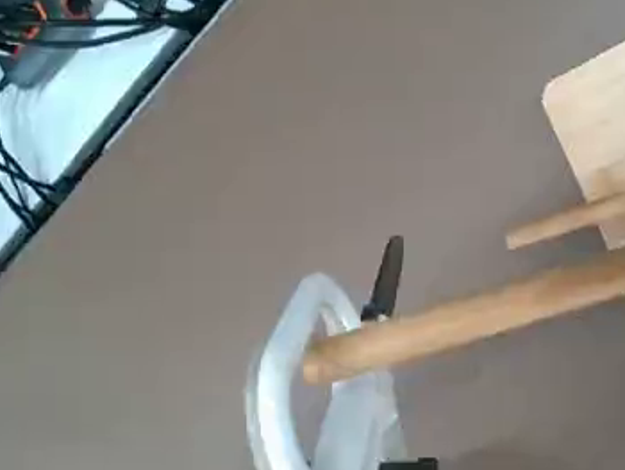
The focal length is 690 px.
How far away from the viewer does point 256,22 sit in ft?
1.75

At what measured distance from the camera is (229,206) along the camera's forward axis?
57.7 cm

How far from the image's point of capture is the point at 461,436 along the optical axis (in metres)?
0.50

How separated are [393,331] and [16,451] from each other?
2.502 ft

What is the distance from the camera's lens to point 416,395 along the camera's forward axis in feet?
1.70

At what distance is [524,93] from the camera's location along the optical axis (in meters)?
0.44

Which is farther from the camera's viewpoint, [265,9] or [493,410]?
[265,9]

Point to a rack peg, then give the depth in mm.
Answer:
[479,311], 142 mm

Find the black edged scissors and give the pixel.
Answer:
(327, 449)

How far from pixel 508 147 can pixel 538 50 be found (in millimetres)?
63

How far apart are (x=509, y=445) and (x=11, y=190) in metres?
0.54

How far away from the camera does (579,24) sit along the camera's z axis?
41.4 centimetres

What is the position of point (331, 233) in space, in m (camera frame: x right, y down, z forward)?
(0.015, -0.001, 0.531)

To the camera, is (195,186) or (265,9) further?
(195,186)

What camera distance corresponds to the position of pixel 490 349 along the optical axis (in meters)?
0.48

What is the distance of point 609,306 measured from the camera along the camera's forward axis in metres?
0.43

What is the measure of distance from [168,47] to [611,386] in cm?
43.5

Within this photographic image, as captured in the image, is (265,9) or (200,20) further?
(200,20)

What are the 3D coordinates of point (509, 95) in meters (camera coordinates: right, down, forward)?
(0.129, -0.091, 0.443)
